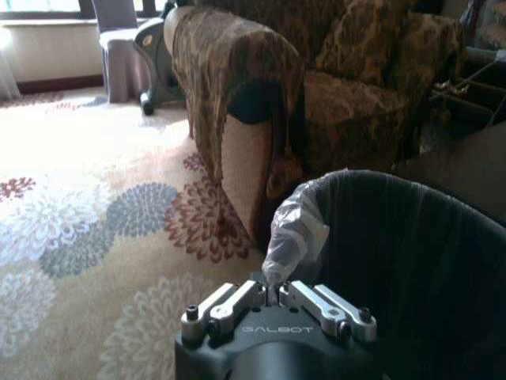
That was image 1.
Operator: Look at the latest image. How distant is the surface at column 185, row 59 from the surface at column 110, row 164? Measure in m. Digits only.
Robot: 1.0
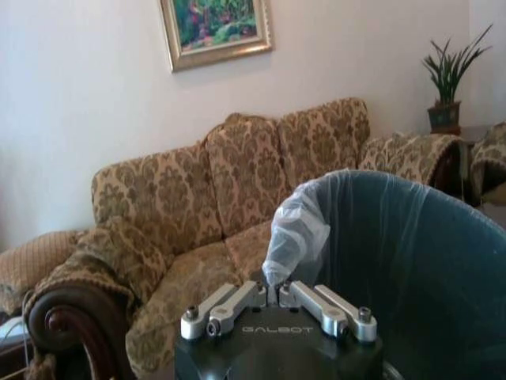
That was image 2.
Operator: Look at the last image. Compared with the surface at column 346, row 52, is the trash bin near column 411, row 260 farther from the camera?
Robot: no
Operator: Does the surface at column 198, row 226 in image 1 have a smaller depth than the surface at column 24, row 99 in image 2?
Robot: yes
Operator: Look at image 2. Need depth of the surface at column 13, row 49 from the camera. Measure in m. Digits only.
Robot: 1.6
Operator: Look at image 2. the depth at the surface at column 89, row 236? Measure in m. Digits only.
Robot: 1.2
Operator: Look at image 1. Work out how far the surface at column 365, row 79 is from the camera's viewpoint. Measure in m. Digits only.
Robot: 1.3
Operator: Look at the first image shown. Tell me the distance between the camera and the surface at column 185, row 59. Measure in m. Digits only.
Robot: 1.1
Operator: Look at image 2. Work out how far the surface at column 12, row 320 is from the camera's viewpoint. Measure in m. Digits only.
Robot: 1.2
